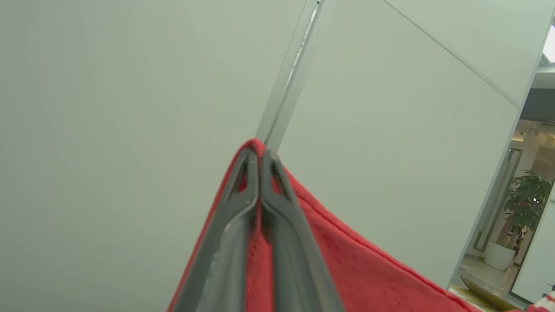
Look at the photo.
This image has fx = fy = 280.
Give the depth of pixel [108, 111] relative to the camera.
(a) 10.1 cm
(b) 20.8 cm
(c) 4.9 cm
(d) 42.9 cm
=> d
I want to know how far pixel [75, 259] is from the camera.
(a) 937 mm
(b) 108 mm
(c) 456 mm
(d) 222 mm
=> c
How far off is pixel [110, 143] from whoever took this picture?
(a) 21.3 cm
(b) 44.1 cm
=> b
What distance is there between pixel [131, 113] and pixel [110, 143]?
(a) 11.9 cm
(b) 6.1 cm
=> b
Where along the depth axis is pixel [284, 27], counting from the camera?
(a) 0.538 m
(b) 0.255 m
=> a
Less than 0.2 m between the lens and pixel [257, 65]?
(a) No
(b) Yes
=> a
